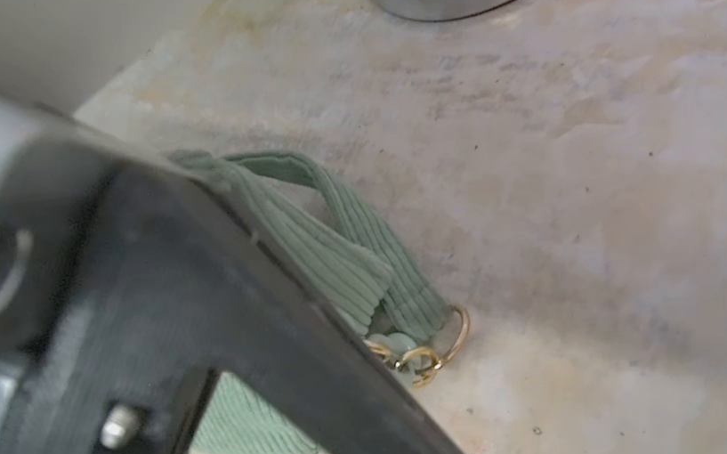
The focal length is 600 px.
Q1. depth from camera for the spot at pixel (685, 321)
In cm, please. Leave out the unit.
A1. 19.0

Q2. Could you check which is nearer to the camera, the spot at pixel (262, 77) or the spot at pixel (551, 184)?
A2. spot at pixel (551, 184)

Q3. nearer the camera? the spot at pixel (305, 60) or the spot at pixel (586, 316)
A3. spot at pixel (586, 316)

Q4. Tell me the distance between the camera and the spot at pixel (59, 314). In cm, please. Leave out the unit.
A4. 6.0

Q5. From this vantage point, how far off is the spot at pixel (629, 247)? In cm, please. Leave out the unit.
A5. 20.8

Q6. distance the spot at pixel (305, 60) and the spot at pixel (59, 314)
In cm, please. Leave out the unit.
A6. 27.4

